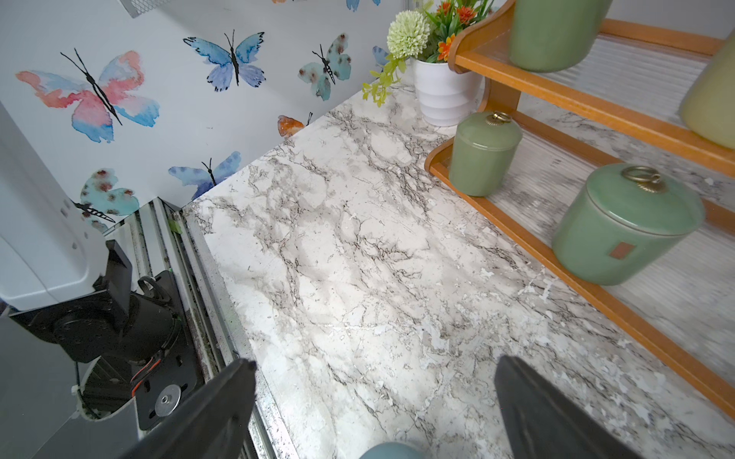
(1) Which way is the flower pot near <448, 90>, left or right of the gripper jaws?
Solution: I'd say right.
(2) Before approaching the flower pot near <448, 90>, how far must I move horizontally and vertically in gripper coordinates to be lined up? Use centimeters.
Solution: It's 11.4 centimeters to the right and 8.8 centimeters up in the gripper's frame.
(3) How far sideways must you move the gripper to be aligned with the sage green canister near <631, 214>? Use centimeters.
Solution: That's 20.8 centimeters to the right.
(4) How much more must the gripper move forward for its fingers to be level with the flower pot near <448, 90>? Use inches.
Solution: Around 15.2 inches forward.
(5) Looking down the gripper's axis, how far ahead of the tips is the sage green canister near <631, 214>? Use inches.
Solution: That'd be 5.2 inches.
